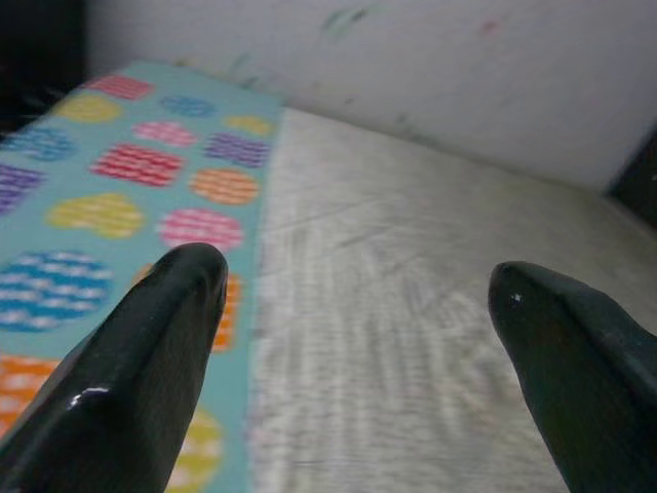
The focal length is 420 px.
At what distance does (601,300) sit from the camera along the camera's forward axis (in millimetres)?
74

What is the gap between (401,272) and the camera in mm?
741

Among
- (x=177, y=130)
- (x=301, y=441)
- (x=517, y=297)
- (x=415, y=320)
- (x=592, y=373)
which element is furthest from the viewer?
(x=177, y=130)

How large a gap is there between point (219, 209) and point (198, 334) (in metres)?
0.67

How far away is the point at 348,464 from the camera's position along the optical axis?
431 millimetres

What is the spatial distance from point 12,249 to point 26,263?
32 millimetres

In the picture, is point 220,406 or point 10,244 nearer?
point 220,406

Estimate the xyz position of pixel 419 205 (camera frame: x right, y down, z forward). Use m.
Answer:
(0.208, -0.096, 0.993)

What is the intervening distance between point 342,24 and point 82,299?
1.05 m

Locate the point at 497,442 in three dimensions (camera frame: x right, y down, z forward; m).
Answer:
(0.203, 0.240, 0.509)

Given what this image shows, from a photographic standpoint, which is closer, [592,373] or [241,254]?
[592,373]

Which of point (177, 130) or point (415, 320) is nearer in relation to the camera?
point (415, 320)

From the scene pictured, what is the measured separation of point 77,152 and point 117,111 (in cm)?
20.5

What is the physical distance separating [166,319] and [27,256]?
1.880ft

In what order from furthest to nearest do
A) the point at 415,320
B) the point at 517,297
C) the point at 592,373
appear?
the point at 415,320 → the point at 517,297 → the point at 592,373

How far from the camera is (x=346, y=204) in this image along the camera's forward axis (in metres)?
0.88

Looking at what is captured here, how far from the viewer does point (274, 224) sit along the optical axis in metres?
0.74

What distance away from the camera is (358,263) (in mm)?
724

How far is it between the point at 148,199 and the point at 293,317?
0.32m

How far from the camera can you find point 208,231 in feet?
2.19

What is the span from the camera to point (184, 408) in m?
0.08

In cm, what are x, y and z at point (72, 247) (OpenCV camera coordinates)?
(-34.6, 0.1, 55.4)

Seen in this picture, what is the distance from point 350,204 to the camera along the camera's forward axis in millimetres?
885
